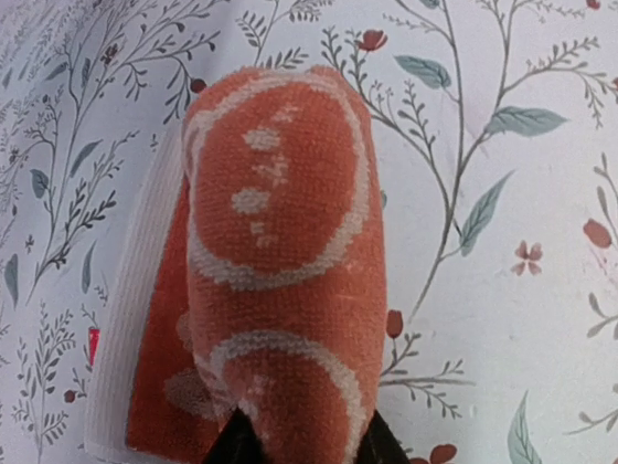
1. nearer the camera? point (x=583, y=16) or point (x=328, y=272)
Point (x=328, y=272), I think.
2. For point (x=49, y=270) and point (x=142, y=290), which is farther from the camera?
Point (x=49, y=270), by depth.
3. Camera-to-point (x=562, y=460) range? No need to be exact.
Maybe 8 cm.
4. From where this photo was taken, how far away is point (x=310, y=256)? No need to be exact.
Point (x=310, y=256) sits about 7 cm away.
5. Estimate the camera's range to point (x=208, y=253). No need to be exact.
I'd estimate 7 cm.
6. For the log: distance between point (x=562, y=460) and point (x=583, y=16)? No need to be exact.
Close to 16 cm.
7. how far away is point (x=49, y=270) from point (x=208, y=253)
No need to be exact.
15 cm or so.
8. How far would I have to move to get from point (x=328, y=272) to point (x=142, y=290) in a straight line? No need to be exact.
I'd say 6 cm.
